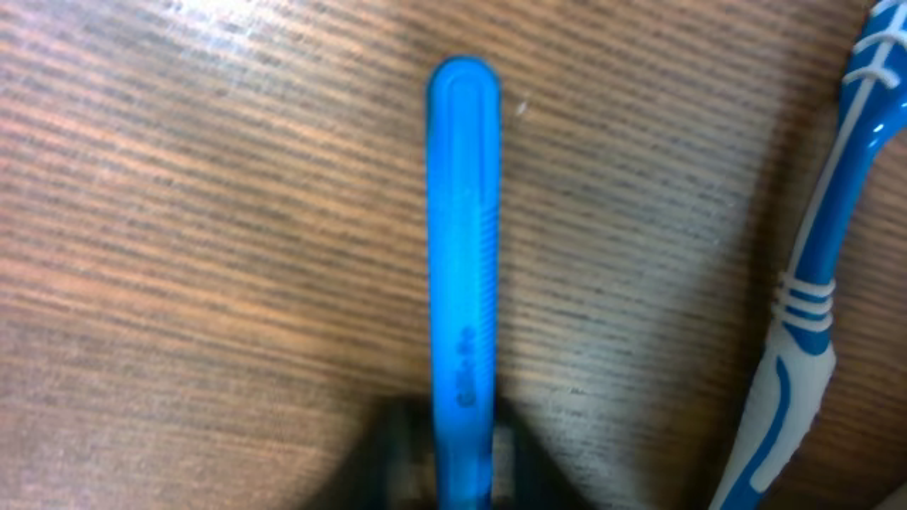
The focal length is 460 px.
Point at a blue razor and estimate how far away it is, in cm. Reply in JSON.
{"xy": [464, 92], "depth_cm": 6.2}
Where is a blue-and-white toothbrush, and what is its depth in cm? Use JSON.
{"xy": [795, 369], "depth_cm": 8.7}
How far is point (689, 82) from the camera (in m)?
0.07
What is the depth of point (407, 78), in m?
0.07
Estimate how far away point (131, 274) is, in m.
0.08
